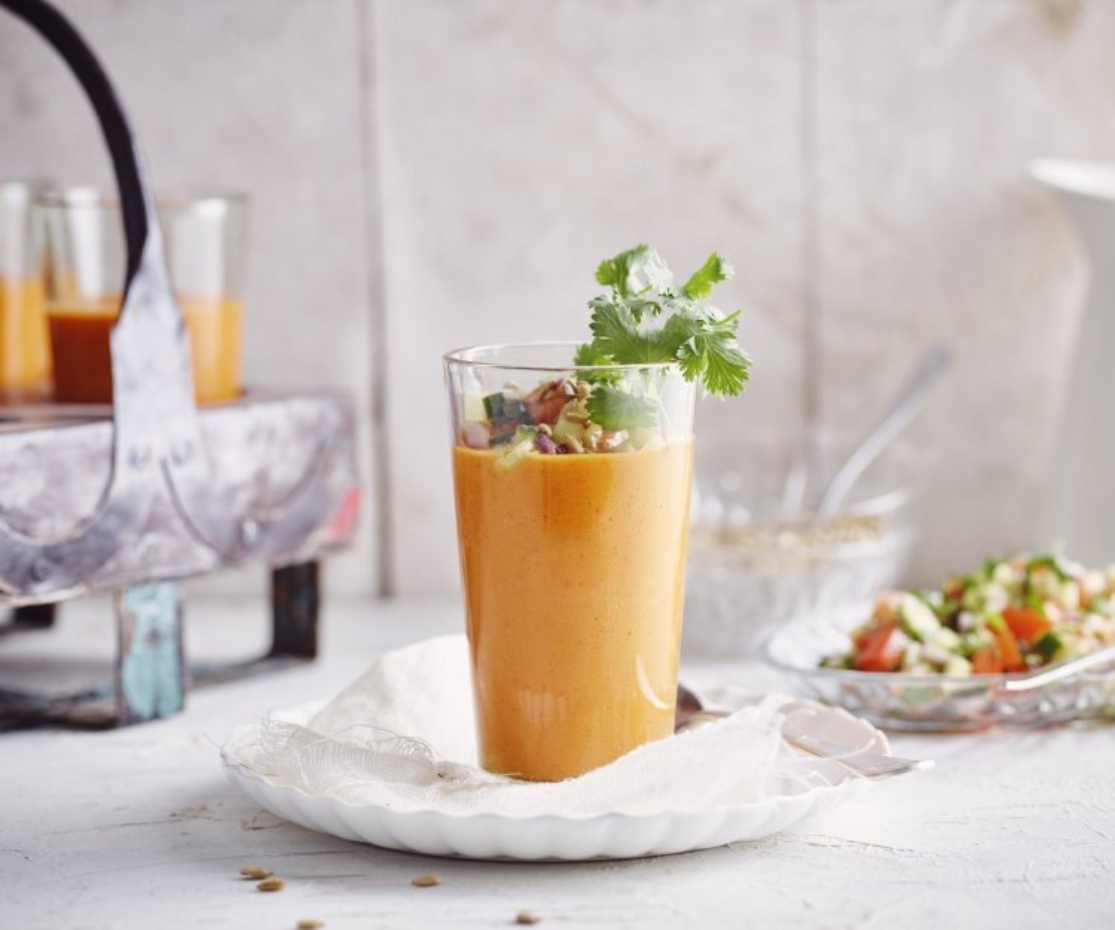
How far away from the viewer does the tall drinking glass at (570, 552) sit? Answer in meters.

0.803 meters

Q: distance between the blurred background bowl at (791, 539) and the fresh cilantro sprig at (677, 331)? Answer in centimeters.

30.4 centimeters

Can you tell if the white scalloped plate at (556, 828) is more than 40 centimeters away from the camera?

yes

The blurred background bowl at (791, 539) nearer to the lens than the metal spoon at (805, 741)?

no

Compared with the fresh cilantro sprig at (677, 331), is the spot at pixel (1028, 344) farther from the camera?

yes

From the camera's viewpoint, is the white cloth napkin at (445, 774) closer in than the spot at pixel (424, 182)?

yes

